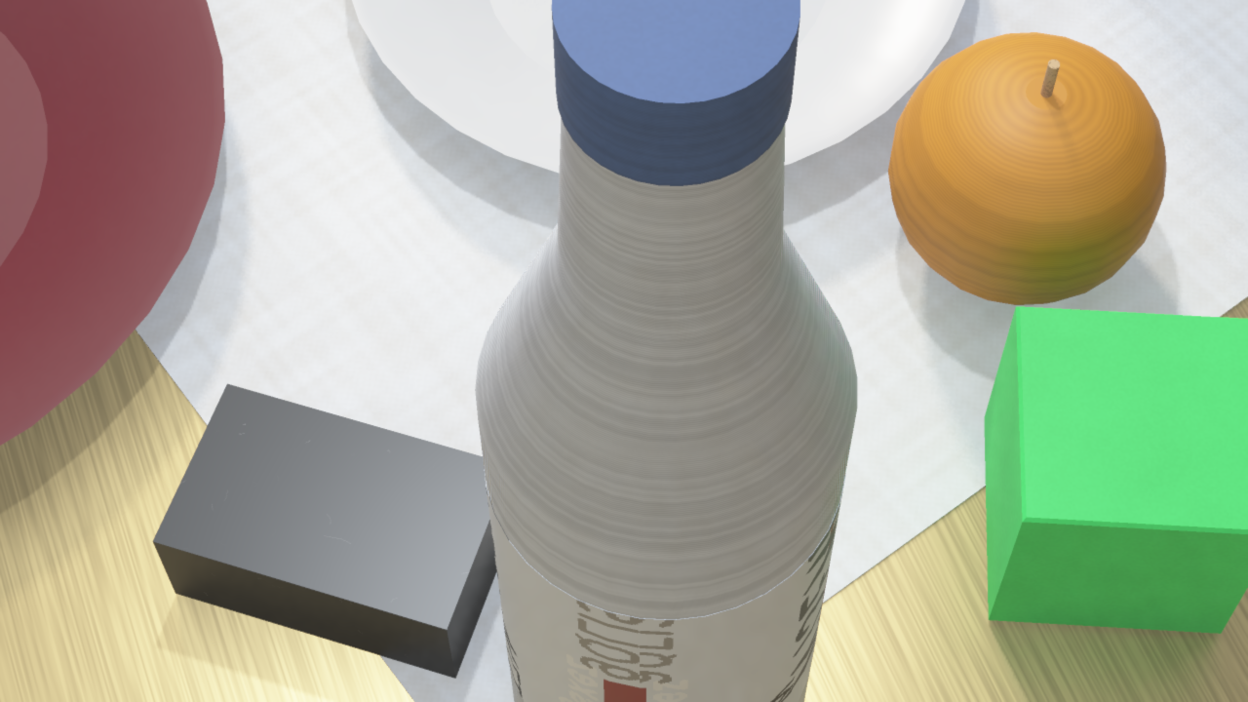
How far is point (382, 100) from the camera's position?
54.5cm

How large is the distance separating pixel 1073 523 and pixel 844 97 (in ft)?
0.455

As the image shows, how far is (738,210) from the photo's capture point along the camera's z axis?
282mm

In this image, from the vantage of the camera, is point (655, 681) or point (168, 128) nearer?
point (655, 681)

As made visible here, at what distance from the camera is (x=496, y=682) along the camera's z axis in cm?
46.7

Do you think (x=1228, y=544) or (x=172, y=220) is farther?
(x=172, y=220)

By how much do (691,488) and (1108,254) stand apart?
0.191 meters

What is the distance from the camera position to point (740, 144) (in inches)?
10.56

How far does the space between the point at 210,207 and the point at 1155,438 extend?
23.0 cm

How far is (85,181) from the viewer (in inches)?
20.56

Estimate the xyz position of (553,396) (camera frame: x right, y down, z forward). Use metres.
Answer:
(-0.010, 0.007, 0.319)

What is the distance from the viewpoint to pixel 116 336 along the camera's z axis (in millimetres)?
490

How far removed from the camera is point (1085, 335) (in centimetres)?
45.2

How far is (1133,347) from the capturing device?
1.478 ft

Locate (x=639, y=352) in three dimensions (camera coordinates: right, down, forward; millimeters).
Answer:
(2, 0, 305)

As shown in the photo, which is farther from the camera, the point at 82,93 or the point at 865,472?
the point at 82,93

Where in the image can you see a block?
[333, 530]

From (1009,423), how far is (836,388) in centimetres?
13.3
